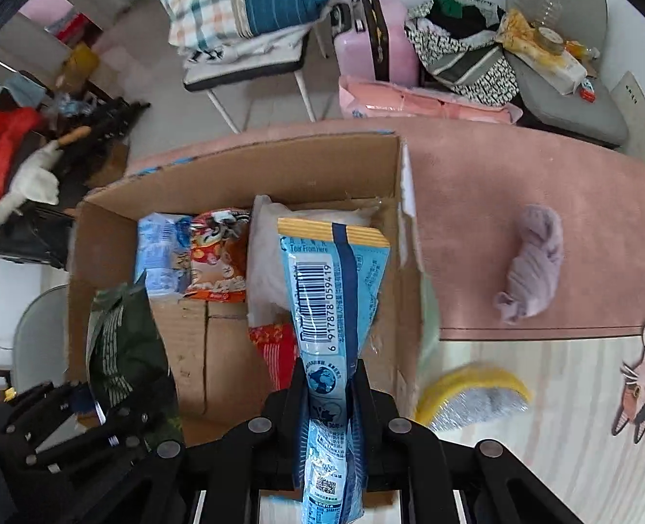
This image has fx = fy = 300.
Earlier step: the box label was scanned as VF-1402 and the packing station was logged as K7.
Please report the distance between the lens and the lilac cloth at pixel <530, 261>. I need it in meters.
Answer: 0.22 meters
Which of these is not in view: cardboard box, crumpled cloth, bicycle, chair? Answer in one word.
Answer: Bicycle
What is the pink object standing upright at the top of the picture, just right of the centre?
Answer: A suitcase
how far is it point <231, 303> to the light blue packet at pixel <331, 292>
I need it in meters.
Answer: 0.24 meters
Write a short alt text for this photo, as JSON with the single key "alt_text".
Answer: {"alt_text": "A black gripper holds a long packet above an open cardboard box of other packets on a cluttered table."}
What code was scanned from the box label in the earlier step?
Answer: The box label was scanned as VF-1402.
